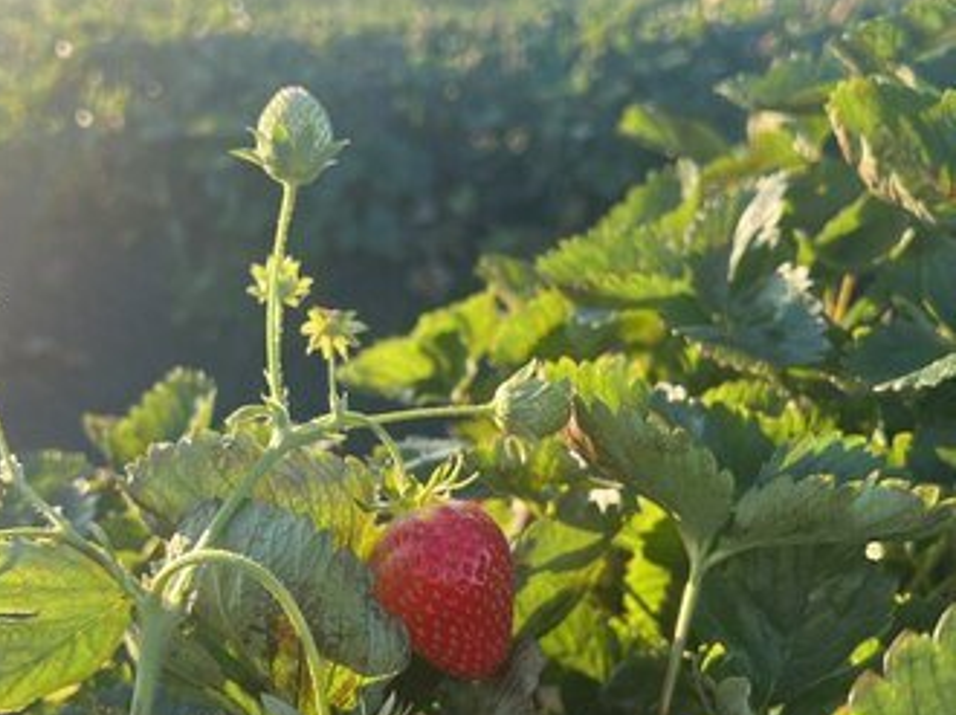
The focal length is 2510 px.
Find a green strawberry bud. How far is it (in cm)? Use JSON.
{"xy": [294, 137], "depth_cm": 42.0}
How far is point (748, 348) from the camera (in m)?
0.531
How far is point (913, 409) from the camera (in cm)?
52.8
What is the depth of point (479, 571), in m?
0.406
